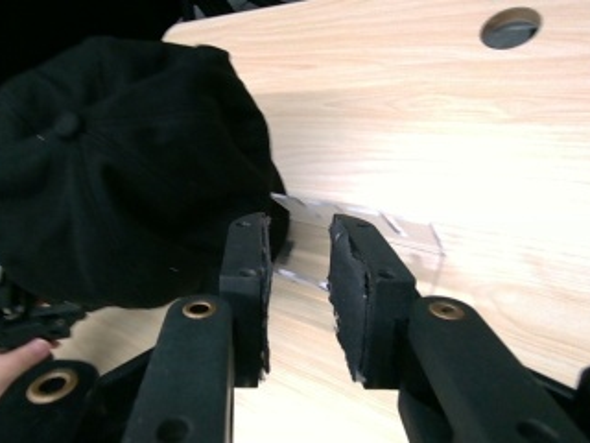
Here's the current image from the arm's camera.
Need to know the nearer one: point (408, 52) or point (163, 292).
Point (163, 292).
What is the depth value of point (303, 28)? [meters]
0.521 m.
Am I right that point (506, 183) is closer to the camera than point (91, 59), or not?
No.
